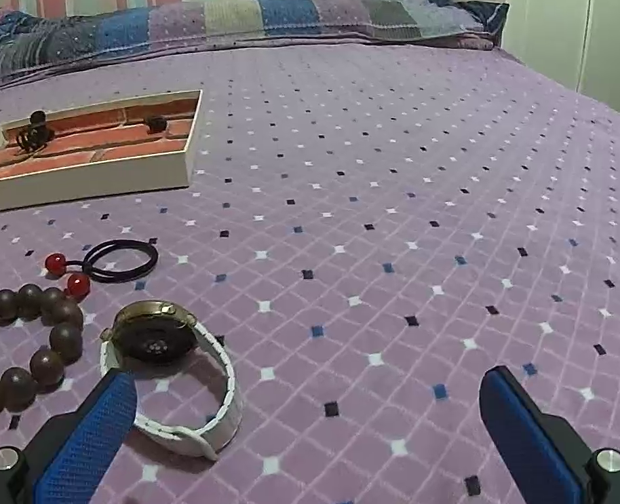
Operator: how far away is the point at (566, 434) from the camera in this shot
Tell me briefly.
Robot: The camera is separated from the point at (566, 434) by 7.2cm.
Operator: Range to the point at (557, 492)? Tell me briefly.
Robot: The point at (557, 492) lies at roughly 6.2cm from the camera.
Operator: The point at (580, 252) vs the point at (48, 26): is the first one farther from the camera?
Robot: No
Operator: distance between the point at (566, 434) and the point at (377, 62)? Tell me briefly.
Robot: Straight-line distance, the point at (566, 434) to the point at (377, 62): 93.2cm.
Operator: Camera-wise, the point at (398, 41) or the point at (377, 62), which is closer? Use a full sentence.
Robot: Of the point at (398, 41) and the point at (377, 62), the lower depth value goes to the point at (377, 62).
